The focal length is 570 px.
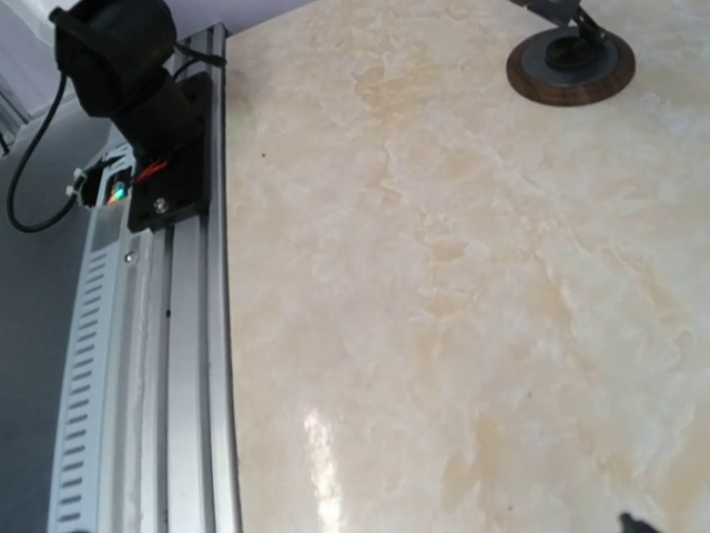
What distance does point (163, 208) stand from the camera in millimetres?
420

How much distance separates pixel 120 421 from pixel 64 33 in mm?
268

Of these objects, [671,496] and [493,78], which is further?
[493,78]

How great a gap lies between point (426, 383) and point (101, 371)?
21.8cm

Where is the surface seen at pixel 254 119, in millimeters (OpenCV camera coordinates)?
(-82, -127, 475)

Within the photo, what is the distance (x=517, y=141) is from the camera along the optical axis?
36.0 cm

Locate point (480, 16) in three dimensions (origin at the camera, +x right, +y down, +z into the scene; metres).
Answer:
(0.114, -0.218, 0.462)

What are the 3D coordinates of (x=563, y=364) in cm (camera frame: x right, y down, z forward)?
(10.4, 4.8, 26.4)

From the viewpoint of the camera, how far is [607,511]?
21.8 cm

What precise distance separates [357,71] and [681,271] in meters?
0.308

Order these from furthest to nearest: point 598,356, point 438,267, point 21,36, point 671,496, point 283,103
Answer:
point 21,36 → point 283,103 → point 438,267 → point 598,356 → point 671,496

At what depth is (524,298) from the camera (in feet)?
0.958

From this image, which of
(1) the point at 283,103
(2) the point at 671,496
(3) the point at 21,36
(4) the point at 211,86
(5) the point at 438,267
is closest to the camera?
(2) the point at 671,496

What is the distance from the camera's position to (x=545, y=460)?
0.788 ft

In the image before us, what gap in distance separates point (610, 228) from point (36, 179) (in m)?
0.547

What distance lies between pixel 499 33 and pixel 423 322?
0.894ft

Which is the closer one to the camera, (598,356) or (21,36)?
(598,356)

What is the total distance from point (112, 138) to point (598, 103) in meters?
0.450

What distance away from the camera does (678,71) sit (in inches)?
13.82

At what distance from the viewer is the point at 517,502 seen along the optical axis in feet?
0.765

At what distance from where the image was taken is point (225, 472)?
0.287 meters

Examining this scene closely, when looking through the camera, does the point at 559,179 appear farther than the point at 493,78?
No

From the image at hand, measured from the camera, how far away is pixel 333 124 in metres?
0.433
